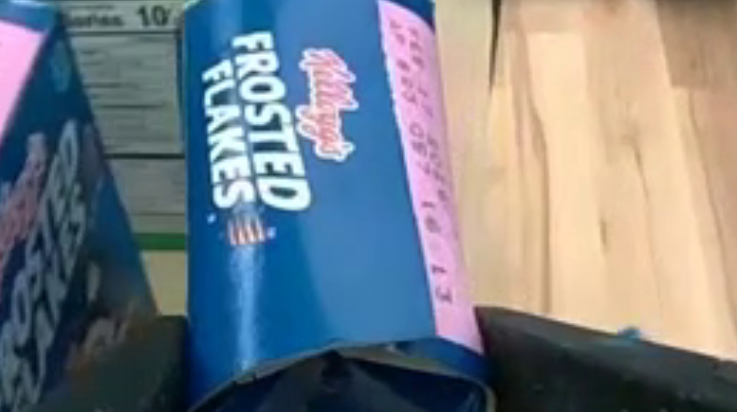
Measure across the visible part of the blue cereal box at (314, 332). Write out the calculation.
Actual size ≈ 2.9 cm
Endpoints: (192, 332), (476, 332)
Apparent size = 476 − 192 = 284 px
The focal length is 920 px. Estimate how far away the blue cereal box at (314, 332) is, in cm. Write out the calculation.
Distance = focal length × actual size ÷ apparent size = 920 × 2.9 ÷ 284 = 9.4 cm
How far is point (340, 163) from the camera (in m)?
0.104
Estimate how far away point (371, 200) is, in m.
0.101
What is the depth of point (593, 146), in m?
0.479
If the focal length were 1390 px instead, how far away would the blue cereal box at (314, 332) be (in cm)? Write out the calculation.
Distance = focal length × actual size ÷ apparent size = 1390 × 2.9 ÷ 284 = 14.2 cm
